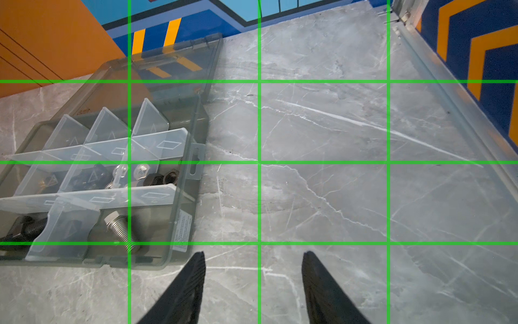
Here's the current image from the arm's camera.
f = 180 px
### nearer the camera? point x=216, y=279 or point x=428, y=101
Point x=216, y=279

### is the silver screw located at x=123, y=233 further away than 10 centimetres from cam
Yep

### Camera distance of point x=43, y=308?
21.0 centimetres

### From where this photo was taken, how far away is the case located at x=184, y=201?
18.8 centimetres

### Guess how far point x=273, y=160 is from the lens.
23.1 centimetres

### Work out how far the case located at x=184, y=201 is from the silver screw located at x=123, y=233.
9.2 centimetres

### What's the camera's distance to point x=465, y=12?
25.7 centimetres

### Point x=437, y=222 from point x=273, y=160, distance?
16.6 centimetres

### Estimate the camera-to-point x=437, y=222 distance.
16.6 centimetres

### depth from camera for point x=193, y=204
21.0 centimetres

